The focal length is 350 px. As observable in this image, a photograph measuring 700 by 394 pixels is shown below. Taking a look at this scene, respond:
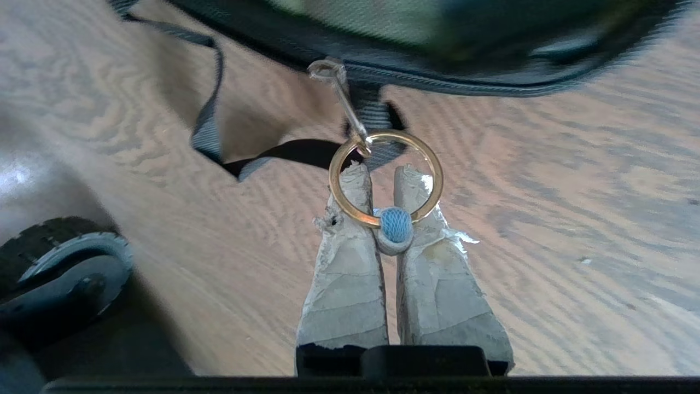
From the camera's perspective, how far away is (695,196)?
21.9 centimetres

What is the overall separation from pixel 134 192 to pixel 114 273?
0.117 m

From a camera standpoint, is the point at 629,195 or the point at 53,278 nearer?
the point at 629,195

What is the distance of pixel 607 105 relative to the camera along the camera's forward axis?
0.223 m

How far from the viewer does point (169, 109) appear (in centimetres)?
37.2

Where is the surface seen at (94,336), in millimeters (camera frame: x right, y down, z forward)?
(-287, 155, 390)

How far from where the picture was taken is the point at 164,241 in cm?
44.9

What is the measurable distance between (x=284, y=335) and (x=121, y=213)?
274mm

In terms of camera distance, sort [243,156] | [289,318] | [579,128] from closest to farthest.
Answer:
[579,128] → [243,156] → [289,318]

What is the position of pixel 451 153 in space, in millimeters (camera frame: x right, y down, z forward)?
(78, -35, 271)

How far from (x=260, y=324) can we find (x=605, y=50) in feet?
1.401

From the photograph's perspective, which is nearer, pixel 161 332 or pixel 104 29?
pixel 104 29

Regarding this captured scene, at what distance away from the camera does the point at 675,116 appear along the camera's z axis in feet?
0.694

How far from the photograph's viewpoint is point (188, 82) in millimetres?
351

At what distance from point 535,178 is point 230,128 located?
0.902 ft

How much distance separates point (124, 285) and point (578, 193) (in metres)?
0.580

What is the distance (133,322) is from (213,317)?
0.302 feet

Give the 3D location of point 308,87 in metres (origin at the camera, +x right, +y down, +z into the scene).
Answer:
(-0.036, -0.094, 0.299)

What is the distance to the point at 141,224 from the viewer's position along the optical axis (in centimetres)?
45.8

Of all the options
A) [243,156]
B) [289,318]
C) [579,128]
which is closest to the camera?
[579,128]

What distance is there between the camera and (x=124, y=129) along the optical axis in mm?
411

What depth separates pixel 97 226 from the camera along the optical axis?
0.446 meters

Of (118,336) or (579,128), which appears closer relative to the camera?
(579,128)
